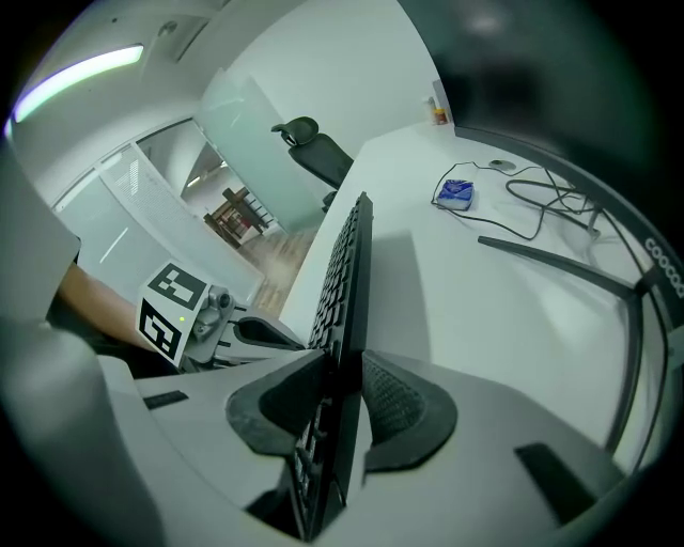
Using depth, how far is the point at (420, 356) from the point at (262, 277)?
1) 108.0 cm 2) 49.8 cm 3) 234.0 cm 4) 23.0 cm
3
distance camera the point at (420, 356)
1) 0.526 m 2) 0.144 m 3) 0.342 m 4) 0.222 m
2
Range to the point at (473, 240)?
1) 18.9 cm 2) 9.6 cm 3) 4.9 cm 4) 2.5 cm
1
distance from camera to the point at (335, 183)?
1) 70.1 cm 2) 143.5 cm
1
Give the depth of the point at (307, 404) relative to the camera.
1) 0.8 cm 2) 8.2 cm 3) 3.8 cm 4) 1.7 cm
2
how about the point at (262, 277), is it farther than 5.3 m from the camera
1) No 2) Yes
1
